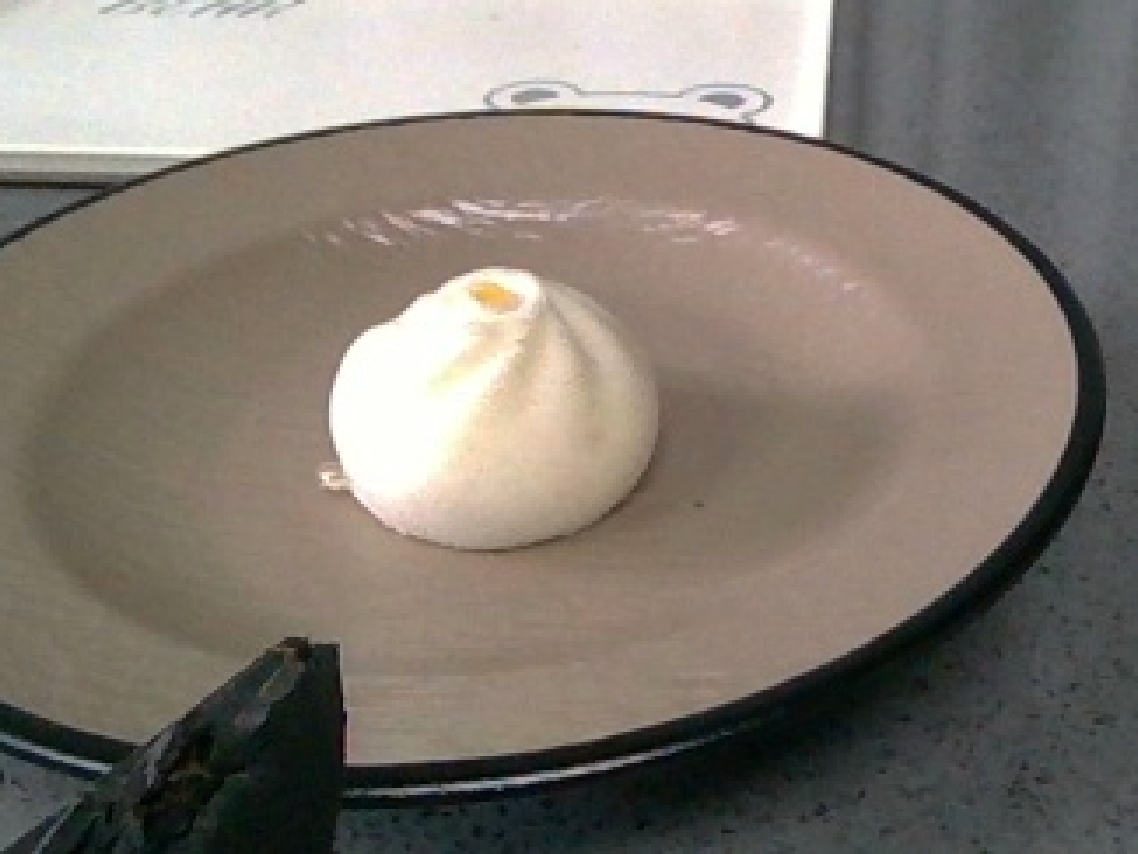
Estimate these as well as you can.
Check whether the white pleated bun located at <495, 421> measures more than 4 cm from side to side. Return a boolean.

true

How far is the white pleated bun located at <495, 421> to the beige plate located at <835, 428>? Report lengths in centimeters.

approx. 7.0 cm

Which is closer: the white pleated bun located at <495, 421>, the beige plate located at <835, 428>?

the white pleated bun

